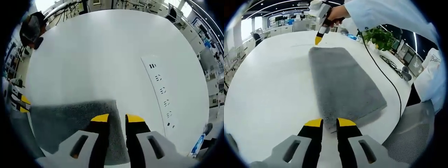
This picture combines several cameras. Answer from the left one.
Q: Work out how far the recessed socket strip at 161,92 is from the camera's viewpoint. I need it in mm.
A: 189
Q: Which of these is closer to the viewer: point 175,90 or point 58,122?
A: point 58,122
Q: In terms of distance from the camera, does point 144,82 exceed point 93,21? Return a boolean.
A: False
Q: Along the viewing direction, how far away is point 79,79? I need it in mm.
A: 184
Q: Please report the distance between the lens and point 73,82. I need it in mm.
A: 180
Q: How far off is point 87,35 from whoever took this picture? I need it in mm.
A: 231
